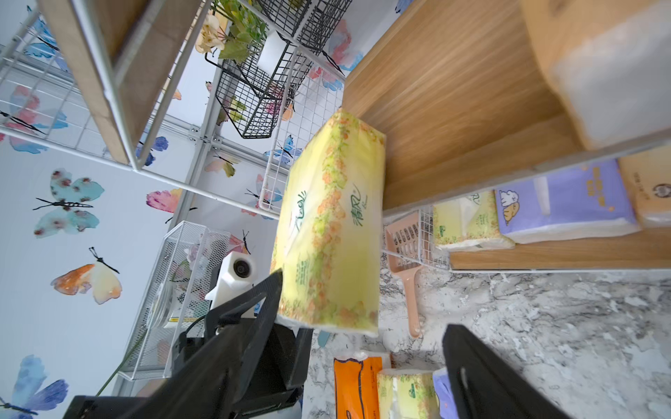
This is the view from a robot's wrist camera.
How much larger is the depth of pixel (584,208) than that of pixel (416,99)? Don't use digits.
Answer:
Three centimetres.
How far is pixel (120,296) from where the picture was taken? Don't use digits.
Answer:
Fifty-three centimetres.
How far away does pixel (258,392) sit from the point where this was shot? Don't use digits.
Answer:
Fifteen centimetres.
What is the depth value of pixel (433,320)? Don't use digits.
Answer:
Thirty-eight centimetres.
